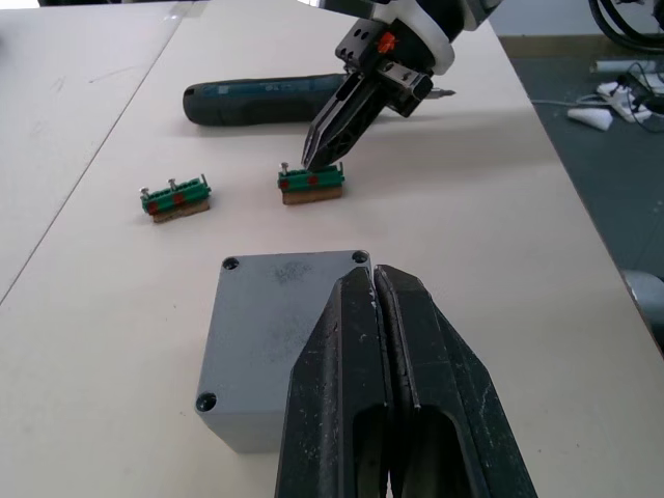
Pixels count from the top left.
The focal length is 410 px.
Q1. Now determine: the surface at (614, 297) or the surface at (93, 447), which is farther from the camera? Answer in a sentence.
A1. The surface at (614, 297) is farther.

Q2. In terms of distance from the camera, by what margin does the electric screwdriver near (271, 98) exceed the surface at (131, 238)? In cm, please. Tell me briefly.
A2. 5.5 cm more distance.

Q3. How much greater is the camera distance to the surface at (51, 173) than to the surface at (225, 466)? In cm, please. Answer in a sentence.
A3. My estimate is 15.6 cm.

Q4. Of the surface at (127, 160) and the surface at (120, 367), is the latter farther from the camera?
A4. no

